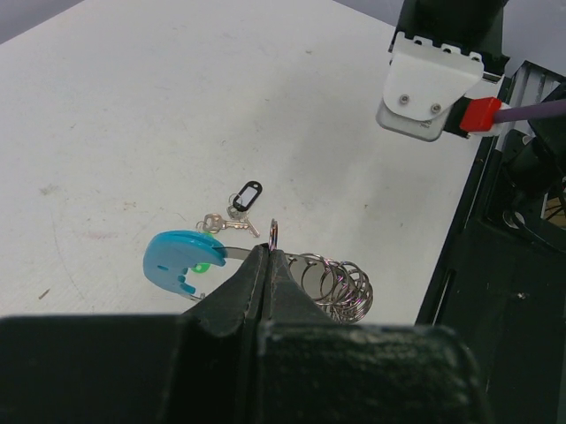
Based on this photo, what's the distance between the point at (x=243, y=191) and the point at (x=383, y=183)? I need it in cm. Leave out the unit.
19
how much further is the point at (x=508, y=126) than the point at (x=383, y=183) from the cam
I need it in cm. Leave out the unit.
9
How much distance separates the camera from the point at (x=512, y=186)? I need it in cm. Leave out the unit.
48
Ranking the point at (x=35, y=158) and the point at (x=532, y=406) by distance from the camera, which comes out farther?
point at (x=35, y=158)
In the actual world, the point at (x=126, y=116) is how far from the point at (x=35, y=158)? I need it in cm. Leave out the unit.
12
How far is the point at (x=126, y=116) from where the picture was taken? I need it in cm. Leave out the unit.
48
